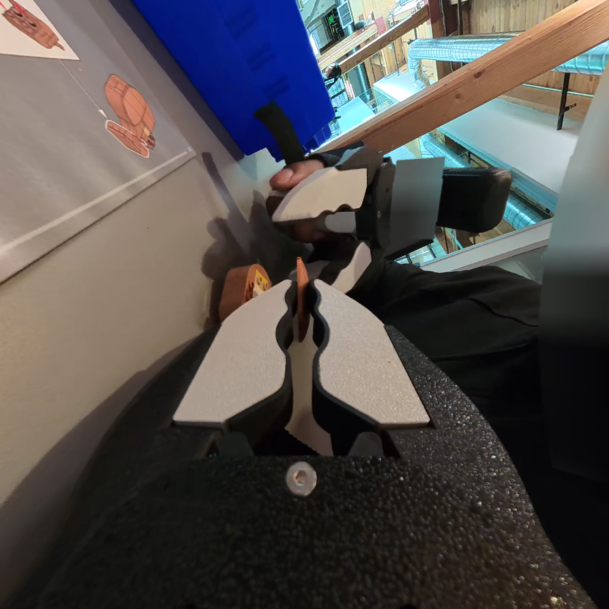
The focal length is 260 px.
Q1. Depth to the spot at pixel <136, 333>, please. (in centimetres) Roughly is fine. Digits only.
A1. 11

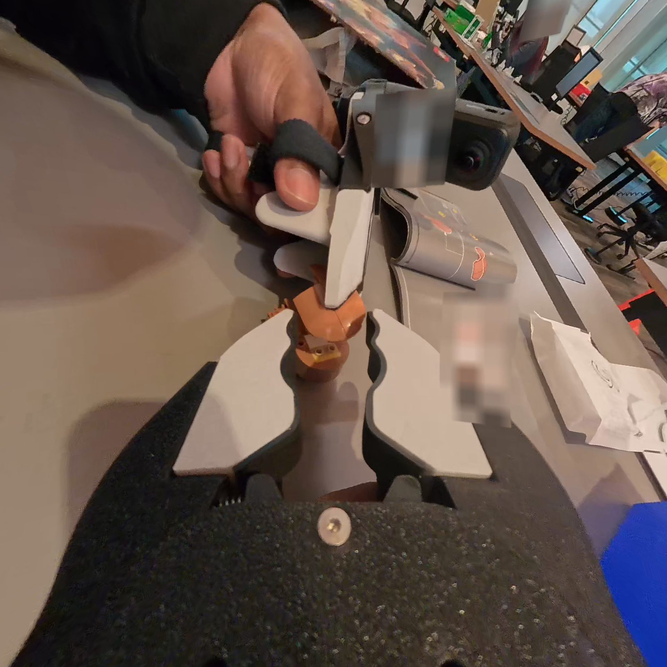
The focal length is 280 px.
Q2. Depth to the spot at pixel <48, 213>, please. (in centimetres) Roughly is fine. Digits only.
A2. 16

